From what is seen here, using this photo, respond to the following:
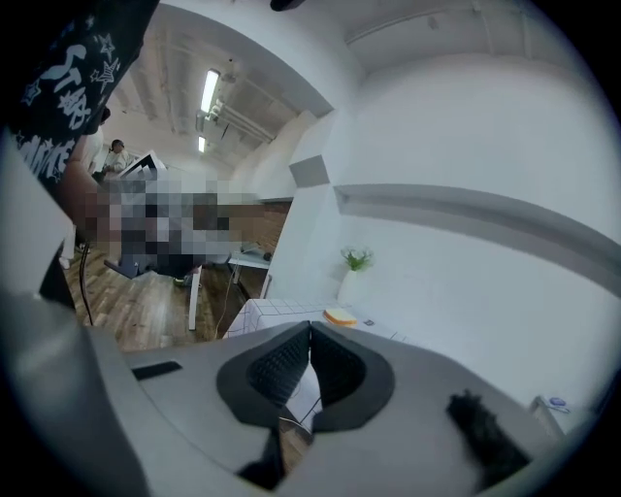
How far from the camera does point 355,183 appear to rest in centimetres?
84.3

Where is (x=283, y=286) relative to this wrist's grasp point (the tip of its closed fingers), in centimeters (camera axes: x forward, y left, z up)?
(94.8, 19.5, -24.7)

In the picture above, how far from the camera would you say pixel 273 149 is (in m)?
2.308

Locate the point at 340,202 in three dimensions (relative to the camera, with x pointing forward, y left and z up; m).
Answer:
(1.052, -0.218, 0.331)

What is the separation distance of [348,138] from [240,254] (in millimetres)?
1334

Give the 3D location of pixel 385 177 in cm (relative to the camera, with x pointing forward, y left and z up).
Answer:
(70.8, -41.2, 38.3)

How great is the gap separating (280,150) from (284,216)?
119.0 centimetres

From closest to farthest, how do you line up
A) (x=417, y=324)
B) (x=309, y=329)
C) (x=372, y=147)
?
(x=309, y=329) < (x=417, y=324) < (x=372, y=147)

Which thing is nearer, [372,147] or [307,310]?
[307,310]

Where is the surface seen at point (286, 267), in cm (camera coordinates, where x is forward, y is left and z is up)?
(108.6, 18.3, -15.7)

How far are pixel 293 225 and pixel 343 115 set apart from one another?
0.954 meters

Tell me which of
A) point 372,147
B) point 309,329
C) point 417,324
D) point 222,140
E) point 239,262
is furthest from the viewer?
point 222,140

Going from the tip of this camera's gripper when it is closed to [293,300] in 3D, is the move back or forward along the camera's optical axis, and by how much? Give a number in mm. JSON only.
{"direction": "forward", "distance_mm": 545}

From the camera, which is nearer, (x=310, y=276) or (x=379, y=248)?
(x=379, y=248)

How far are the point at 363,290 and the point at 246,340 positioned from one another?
2.814 ft

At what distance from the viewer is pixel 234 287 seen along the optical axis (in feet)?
6.754

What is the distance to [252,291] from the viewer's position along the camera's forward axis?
182.2 centimetres

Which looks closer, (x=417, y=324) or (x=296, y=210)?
(x=417, y=324)

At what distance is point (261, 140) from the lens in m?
2.554

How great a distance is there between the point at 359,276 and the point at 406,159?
0.724 meters

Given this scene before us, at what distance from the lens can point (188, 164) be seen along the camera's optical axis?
12.059ft

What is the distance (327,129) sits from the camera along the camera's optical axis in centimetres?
89.5

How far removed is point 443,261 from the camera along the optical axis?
0.556m

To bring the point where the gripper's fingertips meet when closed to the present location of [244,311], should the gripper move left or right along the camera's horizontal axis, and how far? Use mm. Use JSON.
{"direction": "left", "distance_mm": 249}

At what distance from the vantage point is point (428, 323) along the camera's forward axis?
539 mm

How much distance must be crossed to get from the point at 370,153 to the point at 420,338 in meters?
1.092

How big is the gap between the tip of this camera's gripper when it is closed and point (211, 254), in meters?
0.135
